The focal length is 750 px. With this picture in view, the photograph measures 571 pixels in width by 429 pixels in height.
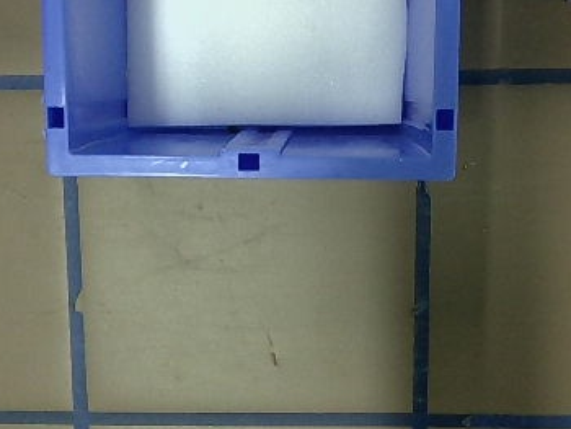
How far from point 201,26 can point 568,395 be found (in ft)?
1.141

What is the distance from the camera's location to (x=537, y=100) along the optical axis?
485 millimetres

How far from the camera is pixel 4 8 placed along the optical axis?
49.6cm

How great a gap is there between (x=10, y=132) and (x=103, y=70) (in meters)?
0.127

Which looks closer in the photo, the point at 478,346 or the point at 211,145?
the point at 211,145

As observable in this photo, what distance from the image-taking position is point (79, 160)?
1.204ft

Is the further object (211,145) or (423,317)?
(423,317)

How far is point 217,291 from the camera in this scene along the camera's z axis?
522mm

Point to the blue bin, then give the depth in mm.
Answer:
(256, 157), 363 mm

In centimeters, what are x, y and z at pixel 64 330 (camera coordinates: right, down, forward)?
(-15.4, 8.1, 53.3)

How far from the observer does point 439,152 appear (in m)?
0.357

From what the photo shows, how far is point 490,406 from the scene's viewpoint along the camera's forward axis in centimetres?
52.5

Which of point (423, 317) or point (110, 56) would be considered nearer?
point (110, 56)

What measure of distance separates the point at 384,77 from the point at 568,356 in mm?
231

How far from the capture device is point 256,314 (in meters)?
0.523

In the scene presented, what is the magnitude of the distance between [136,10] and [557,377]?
14.50 inches

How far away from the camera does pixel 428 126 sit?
1.240ft

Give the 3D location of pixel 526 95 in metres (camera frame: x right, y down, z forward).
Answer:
(0.156, -0.077, 0.485)
